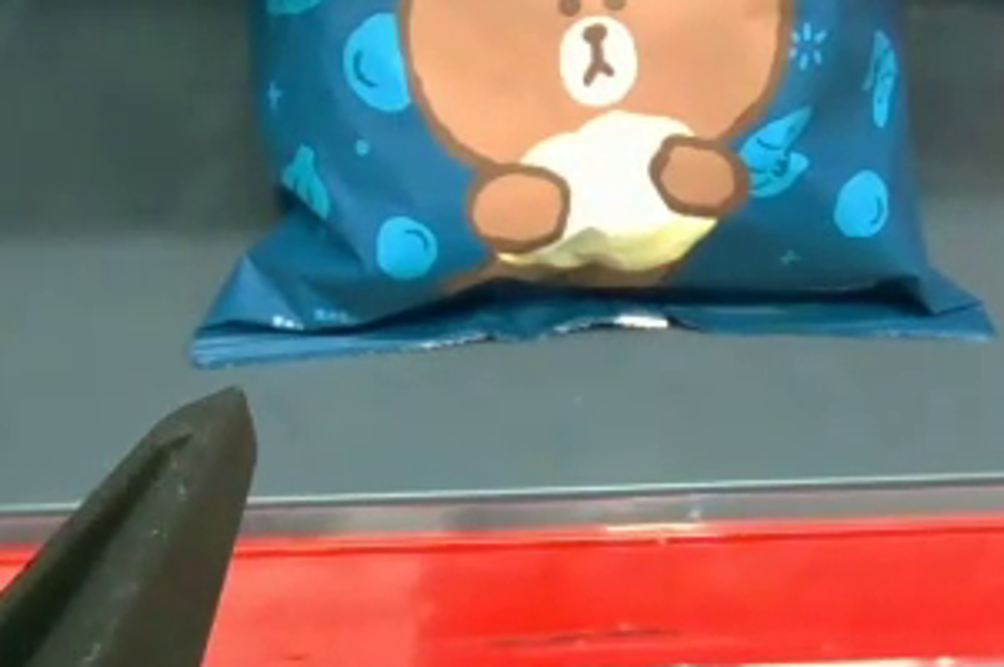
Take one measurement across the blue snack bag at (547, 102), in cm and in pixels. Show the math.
Actual size ≈ 15.8 cm
Edges: (262, 114), (902, 89)
Size in pixels = sqrt((902 - 262)^2 + (114 - 89)^2) = 640 px
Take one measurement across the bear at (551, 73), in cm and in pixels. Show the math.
Actual size ≈ 8.5 cm
Edges: (408, 73), (782, 73)
Size in pixels = 782 - 408 = 374 px
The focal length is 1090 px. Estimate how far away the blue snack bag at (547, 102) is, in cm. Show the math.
Depth = focal length * actual size / size in pixels = 1090 * 15.8 / 640 = 26.9 cm
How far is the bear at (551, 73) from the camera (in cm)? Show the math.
Depth = focal length * actual size / size in pixels = 1090 * 8.5 / 374 = 24.8 cm
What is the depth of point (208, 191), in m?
0.341
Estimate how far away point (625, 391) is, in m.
0.282
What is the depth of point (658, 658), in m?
0.266
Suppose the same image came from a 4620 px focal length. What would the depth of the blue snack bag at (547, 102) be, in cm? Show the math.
Depth = focal length * actual size / size in pixels = 4620 * 15.8 / 640 = 114.1 cm
